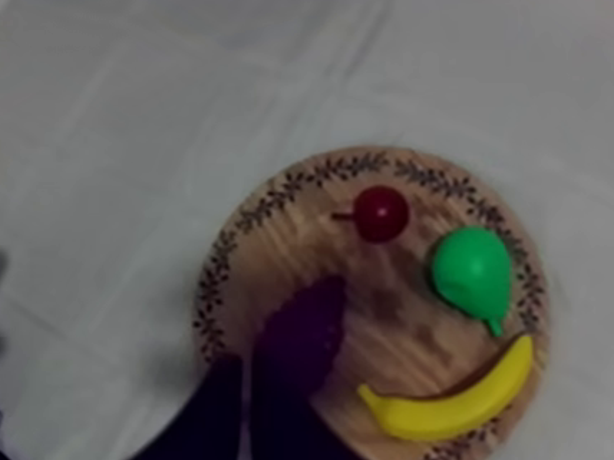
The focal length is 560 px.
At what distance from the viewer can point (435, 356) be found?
446 mm

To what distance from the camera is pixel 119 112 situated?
55.3 cm

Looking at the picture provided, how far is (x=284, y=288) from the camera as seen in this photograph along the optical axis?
0.475 metres

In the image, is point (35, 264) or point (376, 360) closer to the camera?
point (376, 360)

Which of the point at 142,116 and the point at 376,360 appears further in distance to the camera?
the point at 142,116

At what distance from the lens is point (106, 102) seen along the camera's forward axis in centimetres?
55.9

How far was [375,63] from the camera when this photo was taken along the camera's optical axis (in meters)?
0.530

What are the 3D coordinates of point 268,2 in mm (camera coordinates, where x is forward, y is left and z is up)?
(571, 39, 248)

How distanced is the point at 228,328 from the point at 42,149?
0.293 meters

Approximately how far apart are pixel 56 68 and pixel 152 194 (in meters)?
0.221

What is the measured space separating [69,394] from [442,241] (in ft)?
1.177

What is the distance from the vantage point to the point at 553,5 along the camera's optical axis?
0.521m

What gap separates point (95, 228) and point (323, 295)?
23.8cm

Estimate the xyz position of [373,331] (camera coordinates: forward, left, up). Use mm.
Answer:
(457, -56, -84)

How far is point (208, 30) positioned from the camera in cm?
56.9

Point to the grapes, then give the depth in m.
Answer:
(303, 328), 0.420 m

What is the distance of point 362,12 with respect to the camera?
54.9 centimetres
